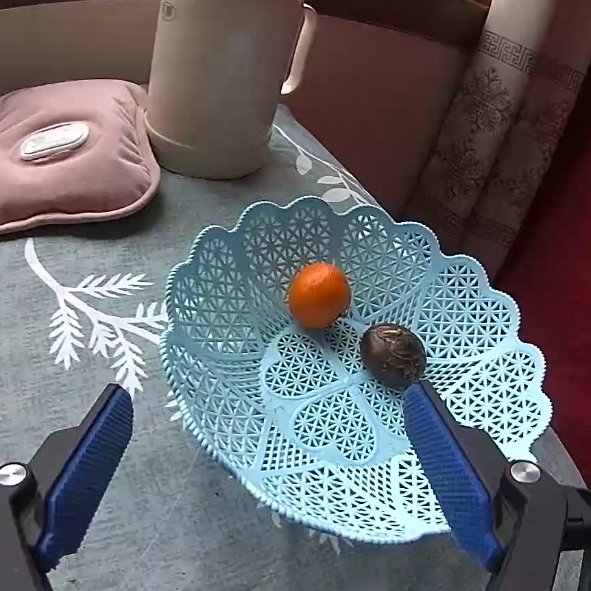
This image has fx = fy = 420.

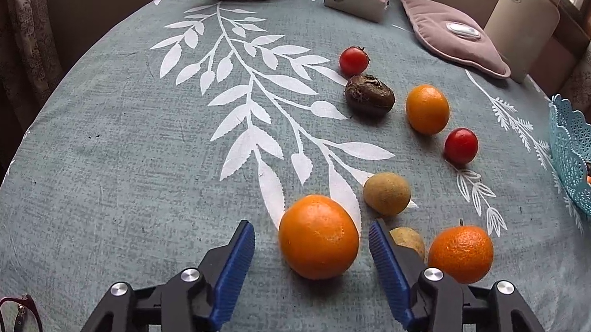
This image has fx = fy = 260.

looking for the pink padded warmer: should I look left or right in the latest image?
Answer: right
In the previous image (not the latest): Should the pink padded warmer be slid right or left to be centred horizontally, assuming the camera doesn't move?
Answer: right
